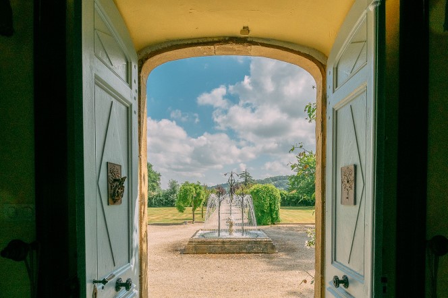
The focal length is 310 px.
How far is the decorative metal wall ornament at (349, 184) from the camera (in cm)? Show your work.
Opposite edges: (348, 165), (348, 205)
Real size ≈ 27.6 cm
Size in the image = 205 − 165 = 40 px
Distance from the camera = focal length × real size ÷ size in the image = 310 × 27.6 ÷ 40 = 213.9 cm
